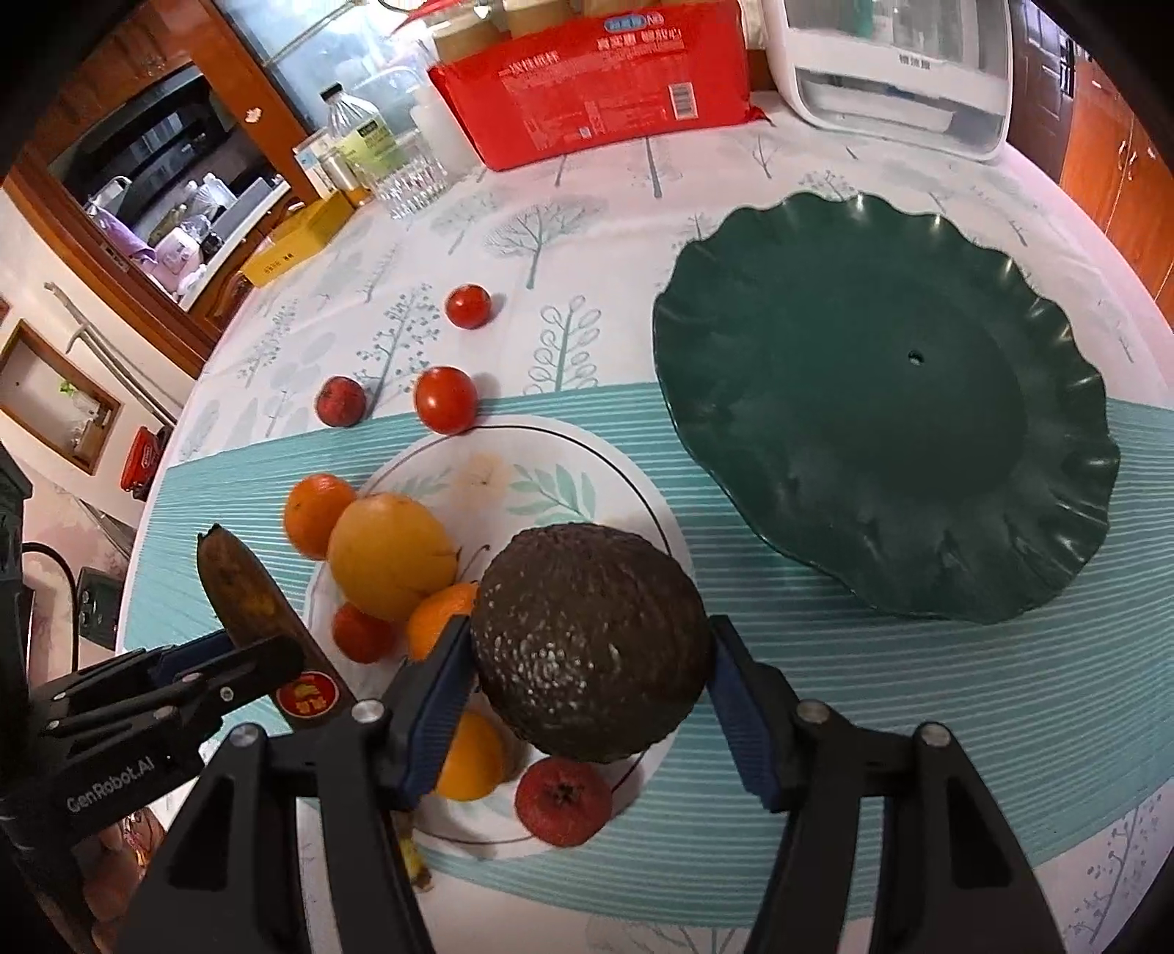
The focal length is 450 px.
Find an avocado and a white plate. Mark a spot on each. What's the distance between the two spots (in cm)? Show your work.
Avocado: at (593, 643), depth ~ 8.6 cm
White plate: at (519, 472), depth ~ 20.2 cm
Difference across the image ~ 5.3 cm
Depth difference = 20.2 - 8.6 = 11.6 cm
Total distance = sqrt(difference across the image**2 + depth difference**2) = sqrt(5.3**2 + 11.6**2) = 12.8 cm
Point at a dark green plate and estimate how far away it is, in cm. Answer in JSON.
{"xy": [899, 415], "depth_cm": 15.1}
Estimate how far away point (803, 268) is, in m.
0.191
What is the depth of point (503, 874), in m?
0.131
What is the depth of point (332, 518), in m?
0.194
